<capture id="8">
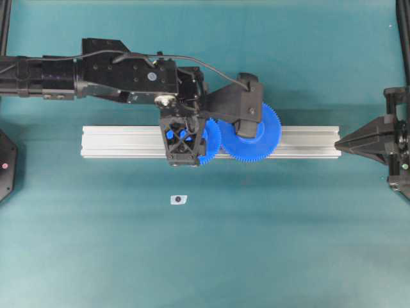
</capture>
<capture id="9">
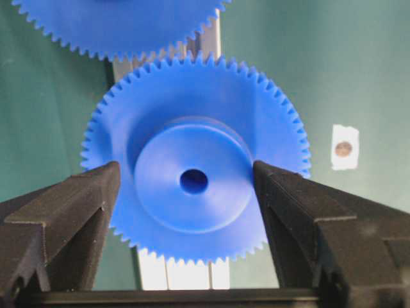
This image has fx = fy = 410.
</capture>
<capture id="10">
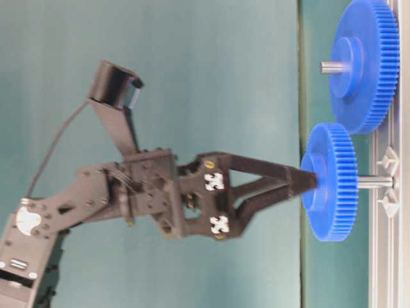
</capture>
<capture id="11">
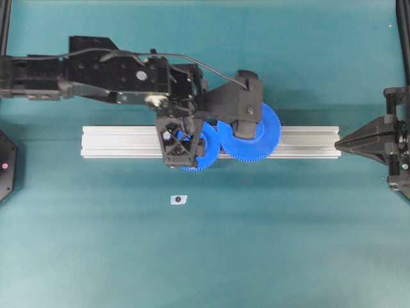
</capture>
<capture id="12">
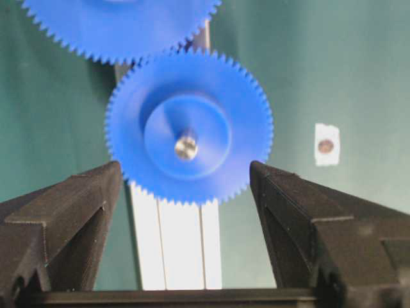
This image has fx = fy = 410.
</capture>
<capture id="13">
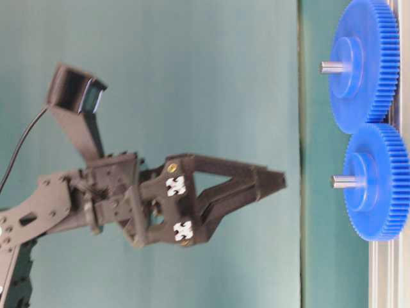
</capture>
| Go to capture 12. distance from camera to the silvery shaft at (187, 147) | 221 mm |
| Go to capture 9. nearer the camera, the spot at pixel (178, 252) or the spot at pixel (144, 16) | the spot at pixel (178, 252) |
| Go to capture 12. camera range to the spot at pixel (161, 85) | 238 mm |
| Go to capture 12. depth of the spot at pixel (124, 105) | 243 mm |
